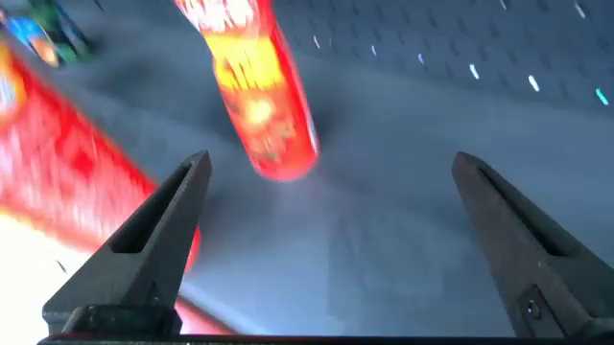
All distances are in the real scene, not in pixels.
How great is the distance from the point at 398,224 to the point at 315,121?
126 mm

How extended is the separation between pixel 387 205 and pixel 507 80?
17.1 centimetres

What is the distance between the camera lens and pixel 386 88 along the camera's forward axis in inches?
12.44

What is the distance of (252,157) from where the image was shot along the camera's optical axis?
263 millimetres

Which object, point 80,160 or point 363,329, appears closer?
point 80,160

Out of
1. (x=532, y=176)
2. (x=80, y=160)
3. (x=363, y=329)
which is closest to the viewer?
(x=80, y=160)

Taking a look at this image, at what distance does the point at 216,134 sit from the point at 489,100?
0.262 m

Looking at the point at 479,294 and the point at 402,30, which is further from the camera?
the point at 402,30

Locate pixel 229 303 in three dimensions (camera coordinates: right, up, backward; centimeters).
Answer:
(-5.1, -8.8, -21.3)

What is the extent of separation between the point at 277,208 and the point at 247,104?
0.278 ft

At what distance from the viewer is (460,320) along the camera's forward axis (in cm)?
19.0

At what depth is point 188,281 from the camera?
22.5cm

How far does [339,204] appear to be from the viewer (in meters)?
0.246

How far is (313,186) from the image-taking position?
25.9 centimetres

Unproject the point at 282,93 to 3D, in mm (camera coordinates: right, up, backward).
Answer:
(-16, 56, -220)

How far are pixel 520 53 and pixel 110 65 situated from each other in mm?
454

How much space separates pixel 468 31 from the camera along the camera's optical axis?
27.1cm

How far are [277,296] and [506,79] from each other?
10.78 inches

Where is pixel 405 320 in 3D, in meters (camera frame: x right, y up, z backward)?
(0.062, -0.091, -0.194)

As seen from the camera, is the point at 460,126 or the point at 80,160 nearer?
the point at 80,160

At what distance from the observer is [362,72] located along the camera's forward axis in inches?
13.11

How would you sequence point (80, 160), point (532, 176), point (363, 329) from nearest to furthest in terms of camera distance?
point (80, 160) → point (363, 329) → point (532, 176)

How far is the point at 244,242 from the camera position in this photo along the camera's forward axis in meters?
0.238
